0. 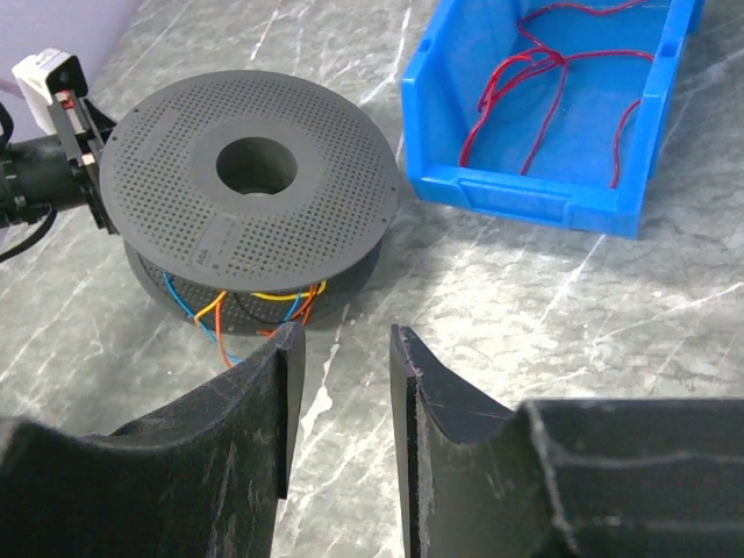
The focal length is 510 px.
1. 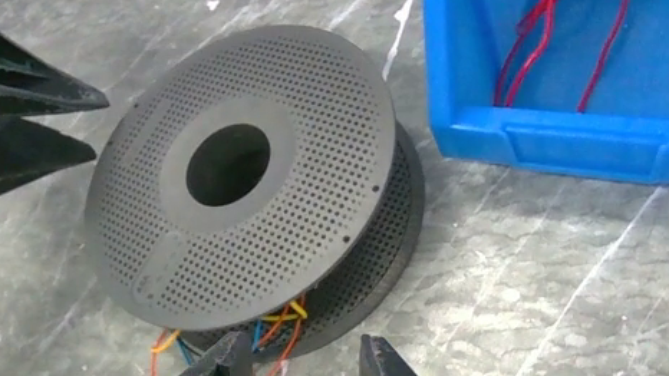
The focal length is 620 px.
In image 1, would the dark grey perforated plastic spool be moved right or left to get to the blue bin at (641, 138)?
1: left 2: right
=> 2: right
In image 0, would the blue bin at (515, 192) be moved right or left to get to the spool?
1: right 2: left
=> 2: left
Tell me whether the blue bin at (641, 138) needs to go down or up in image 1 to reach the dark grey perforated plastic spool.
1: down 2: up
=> 1: down
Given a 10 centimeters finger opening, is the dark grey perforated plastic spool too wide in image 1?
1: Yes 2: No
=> 1: Yes
